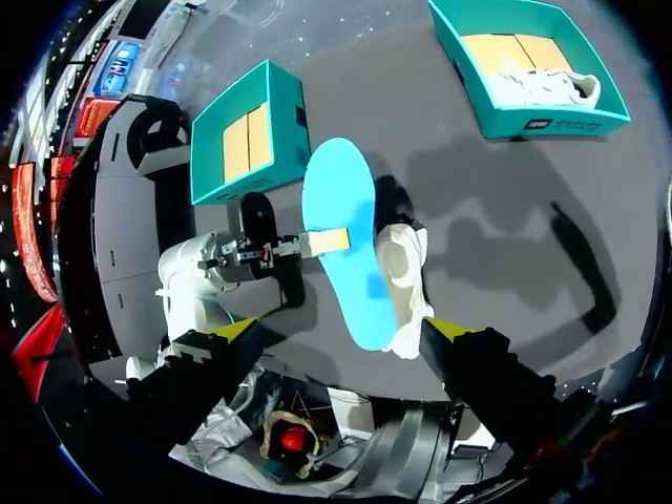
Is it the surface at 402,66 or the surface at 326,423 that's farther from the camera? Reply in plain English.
Between the surface at 402,66 and the surface at 326,423, the more distant from the lens is the surface at 326,423.
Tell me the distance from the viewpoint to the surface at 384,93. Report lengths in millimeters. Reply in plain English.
Looking through the camera, the surface at 384,93 is about 417 mm away.
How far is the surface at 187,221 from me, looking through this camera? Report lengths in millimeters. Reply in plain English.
From the lens, the surface at 187,221 is about 2053 mm away.
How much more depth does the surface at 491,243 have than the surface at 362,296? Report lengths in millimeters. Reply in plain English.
The surface at 491,243 is more remote from the camera than the surface at 362,296 by 122 mm.
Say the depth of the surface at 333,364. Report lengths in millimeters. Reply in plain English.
The surface at 333,364 sits 565 mm from the camera.
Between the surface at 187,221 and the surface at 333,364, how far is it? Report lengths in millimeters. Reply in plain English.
The distance separating the surface at 333,364 and the surface at 187,221 is roughly 2324 mm.
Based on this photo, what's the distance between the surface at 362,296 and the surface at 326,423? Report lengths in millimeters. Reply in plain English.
From the surface at 362,296 to the surface at 326,423 it is 2161 mm.
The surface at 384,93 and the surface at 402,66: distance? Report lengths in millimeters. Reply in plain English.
As the crow flies, the surface at 384,93 to the surface at 402,66 is 91 mm.
